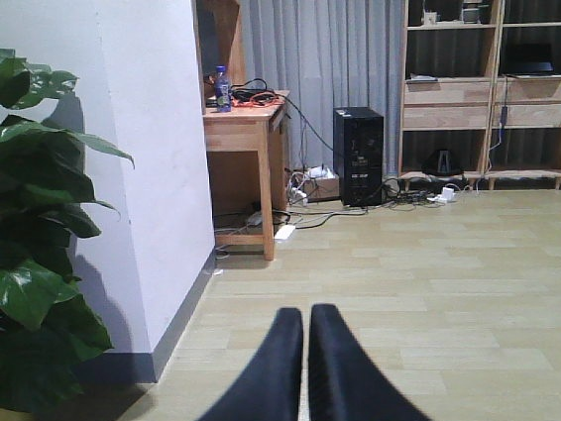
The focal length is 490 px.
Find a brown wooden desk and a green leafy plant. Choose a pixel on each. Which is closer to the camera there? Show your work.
Brown wooden desk: pixel (243, 130), depth ≈ 231.5 cm
Green leafy plant: pixel (40, 228), depth ≈ 107.9 cm
Comparison: 107.9 < 231.5
Closer to the camera: green leafy plant
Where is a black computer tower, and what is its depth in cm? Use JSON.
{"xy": [359, 155], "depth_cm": 318.3}
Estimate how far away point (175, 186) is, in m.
1.578
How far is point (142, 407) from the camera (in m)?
1.330
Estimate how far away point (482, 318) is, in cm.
174.9
